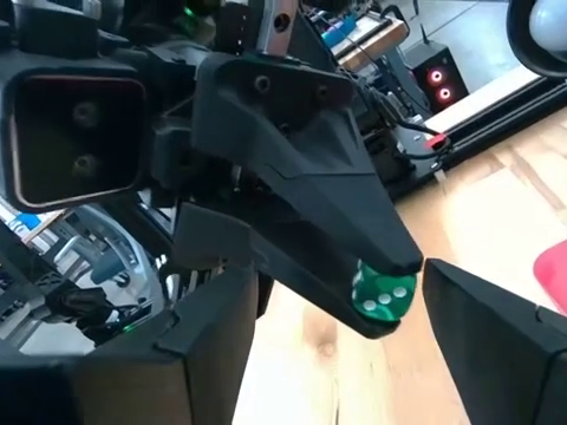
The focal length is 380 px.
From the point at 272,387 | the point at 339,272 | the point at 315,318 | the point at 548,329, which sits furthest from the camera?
the point at 315,318

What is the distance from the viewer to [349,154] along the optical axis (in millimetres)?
116

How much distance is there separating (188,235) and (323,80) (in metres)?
0.073

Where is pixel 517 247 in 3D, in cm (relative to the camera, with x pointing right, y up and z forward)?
(21.2, -3.2, 33.3)

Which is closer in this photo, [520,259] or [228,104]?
[228,104]

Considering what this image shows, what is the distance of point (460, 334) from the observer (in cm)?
8.4

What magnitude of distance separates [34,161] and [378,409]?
292mm

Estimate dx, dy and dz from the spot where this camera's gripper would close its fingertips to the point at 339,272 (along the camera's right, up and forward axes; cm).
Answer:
(-0.1, 0.0, 0.4)

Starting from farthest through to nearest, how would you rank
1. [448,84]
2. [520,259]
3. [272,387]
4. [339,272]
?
[448,84]
[272,387]
[520,259]
[339,272]

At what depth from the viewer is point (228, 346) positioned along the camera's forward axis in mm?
81

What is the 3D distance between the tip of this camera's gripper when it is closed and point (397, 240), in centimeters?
2.0

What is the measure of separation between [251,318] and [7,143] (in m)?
0.086

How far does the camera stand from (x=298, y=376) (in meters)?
0.386

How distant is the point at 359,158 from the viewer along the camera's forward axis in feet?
0.378

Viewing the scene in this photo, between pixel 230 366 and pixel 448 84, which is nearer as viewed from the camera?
pixel 230 366

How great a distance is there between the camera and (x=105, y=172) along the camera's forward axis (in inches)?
5.44

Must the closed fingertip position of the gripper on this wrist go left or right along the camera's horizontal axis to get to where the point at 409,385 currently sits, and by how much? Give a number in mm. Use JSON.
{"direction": "right", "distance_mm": 83}

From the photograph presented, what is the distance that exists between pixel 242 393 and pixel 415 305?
0.689 ft

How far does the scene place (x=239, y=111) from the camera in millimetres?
115

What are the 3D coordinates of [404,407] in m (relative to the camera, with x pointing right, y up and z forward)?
(0.093, -0.150, 0.289)

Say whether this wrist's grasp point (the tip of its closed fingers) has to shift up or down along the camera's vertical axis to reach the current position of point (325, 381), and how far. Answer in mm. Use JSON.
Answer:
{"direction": "down", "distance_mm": 141}

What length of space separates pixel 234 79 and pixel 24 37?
0.201 feet

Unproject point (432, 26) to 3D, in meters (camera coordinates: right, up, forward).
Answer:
(1.493, 1.857, 3.708)

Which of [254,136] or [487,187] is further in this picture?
[487,187]

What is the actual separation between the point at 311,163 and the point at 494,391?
0.230 feet

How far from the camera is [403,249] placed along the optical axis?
0.094m

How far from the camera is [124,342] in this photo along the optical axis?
63mm
